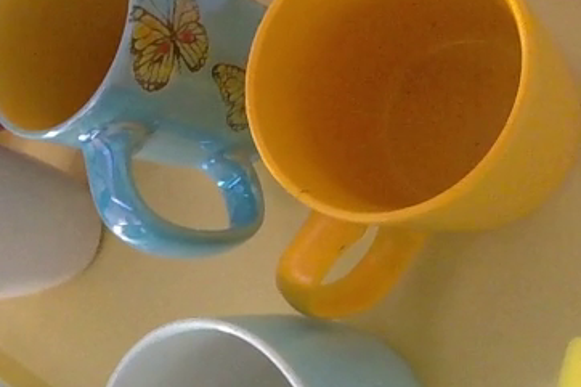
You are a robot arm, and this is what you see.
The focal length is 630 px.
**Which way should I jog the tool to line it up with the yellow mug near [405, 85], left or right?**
Right.

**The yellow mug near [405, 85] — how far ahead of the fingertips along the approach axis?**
~16.9cm.

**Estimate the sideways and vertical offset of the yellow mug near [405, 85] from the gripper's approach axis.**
Right 6.3cm; down 2.1cm.

